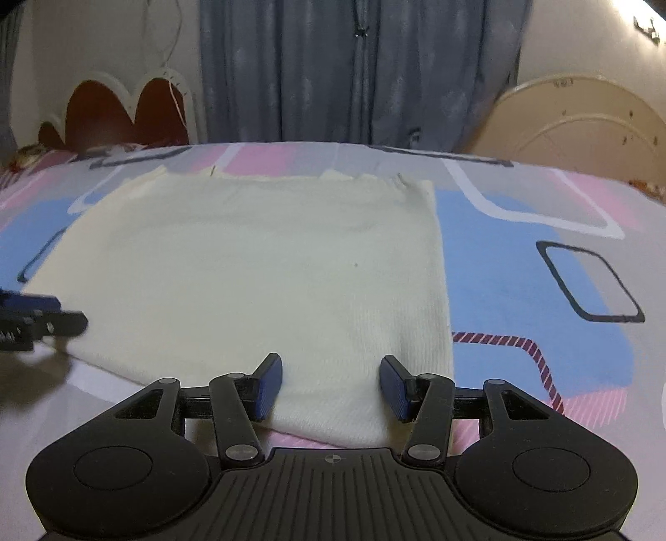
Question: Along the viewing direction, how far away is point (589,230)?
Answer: about 11.1 inches

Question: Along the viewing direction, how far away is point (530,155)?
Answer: about 43.7 inches

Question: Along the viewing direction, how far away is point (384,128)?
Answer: about 43.9 inches

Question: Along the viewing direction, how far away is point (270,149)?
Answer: about 17.4 inches

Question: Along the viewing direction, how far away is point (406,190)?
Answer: about 11.8 inches

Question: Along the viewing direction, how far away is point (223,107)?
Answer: about 44.7 inches

